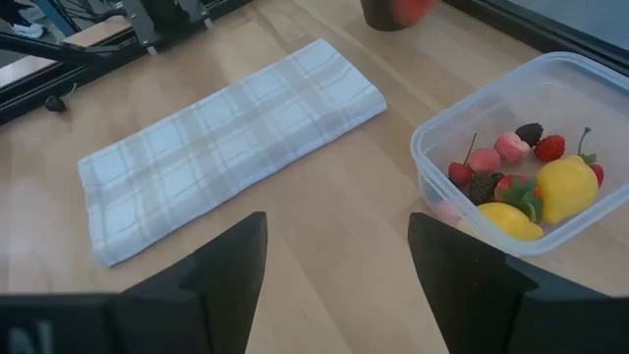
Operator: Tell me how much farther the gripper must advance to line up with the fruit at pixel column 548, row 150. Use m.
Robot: 0.192 meters
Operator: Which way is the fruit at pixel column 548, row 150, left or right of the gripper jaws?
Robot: right
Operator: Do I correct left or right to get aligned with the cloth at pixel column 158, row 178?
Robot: left
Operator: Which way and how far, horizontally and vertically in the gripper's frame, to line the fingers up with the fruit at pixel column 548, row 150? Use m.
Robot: right by 0.211 meters; down by 0.026 meters
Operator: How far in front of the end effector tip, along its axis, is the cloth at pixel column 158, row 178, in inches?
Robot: 9.8 inches
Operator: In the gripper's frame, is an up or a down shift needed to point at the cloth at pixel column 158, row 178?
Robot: down
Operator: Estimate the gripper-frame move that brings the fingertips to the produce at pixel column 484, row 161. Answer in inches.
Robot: right by 6.0 inches; down by 1.5 inches; forward by 7.6 inches
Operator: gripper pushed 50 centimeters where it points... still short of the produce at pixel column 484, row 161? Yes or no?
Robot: no
